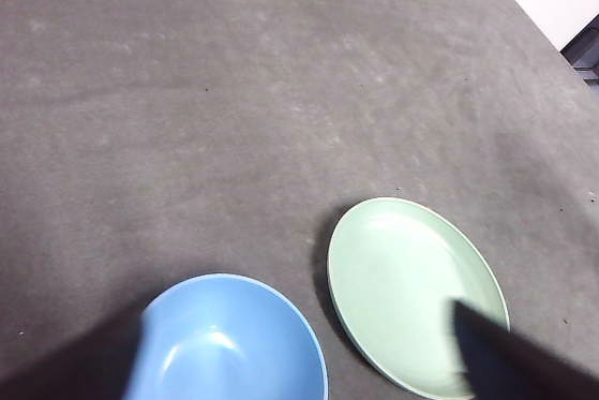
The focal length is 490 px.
Along the approach vector, what's the offset from the TCP to the blue bowl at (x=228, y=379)? Measure in mm.
182 mm forward.
Looking at the gripper, is the green plate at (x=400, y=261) off to its left or its right?
Right, I think.
Estimate the sideways and vertical offset of the blue bowl from the gripper's line of sight. Measure in mm.
Go 53 mm left and 179 mm down.
Compute the distance along the gripper's forward axis from the finger tips to the green plate. Measure in mm.
333 mm.
